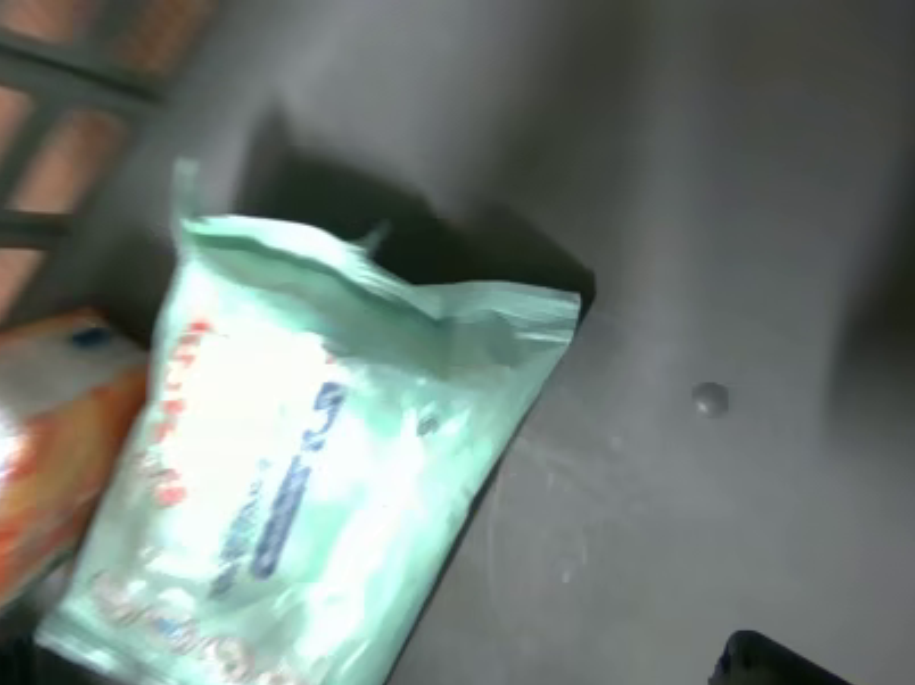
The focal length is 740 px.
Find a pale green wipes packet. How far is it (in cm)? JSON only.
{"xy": [347, 383], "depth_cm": 13.7}
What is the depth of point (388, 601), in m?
0.156
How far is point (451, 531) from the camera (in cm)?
15.0
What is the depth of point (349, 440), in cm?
14.2
